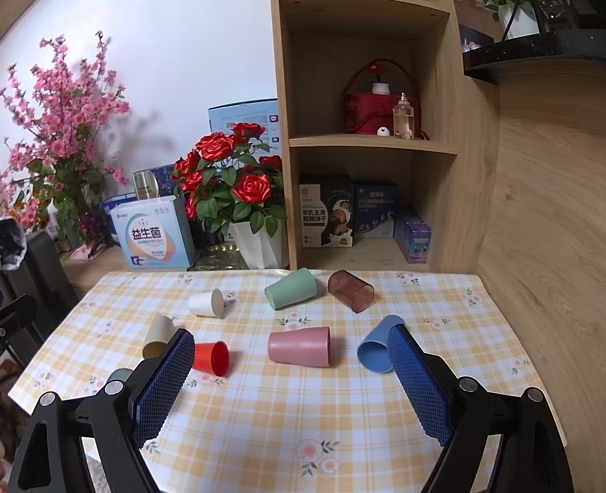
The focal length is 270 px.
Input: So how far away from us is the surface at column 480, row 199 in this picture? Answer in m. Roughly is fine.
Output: About 0.58 m.
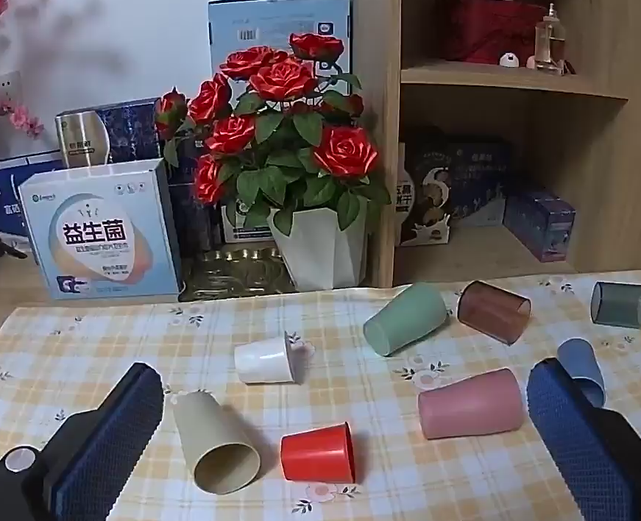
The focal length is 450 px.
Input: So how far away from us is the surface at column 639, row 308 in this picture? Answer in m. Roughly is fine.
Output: About 0.59 m.
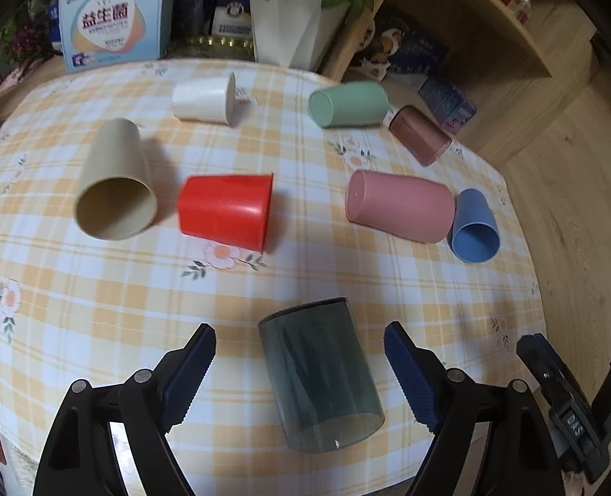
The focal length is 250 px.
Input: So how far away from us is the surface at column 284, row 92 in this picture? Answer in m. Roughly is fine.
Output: About 0.33 m.
